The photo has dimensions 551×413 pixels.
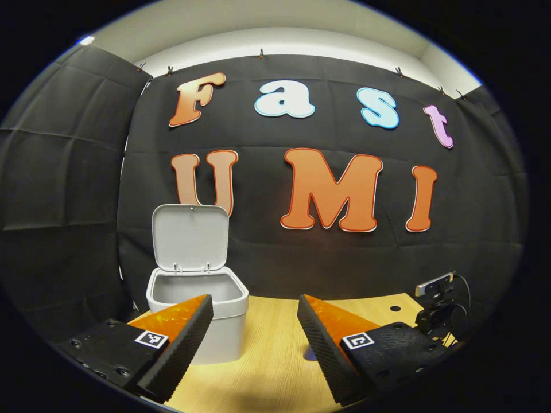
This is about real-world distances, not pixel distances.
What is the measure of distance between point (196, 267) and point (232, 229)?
262 millimetres

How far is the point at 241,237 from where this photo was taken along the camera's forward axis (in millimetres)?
710

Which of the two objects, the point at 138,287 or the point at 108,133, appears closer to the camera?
the point at 108,133

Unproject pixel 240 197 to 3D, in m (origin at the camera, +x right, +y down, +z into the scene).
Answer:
(-0.132, -0.042, 0.693)

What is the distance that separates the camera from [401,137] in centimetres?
61.4

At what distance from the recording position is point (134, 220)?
69.4 centimetres

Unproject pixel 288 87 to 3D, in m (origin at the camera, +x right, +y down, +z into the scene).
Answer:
(0.080, -0.606, 0.665)

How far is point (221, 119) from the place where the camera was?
27.67 inches

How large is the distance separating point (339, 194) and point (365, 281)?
46.9 centimetres

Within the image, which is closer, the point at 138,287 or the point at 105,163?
the point at 105,163

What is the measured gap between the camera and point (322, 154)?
657 mm

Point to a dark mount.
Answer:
(438, 304)

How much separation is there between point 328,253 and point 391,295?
1.607 ft

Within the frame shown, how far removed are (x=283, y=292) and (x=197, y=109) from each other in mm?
1048

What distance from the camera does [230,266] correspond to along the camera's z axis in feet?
2.389

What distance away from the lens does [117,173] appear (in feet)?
2.164

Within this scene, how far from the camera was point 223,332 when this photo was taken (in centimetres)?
31.6
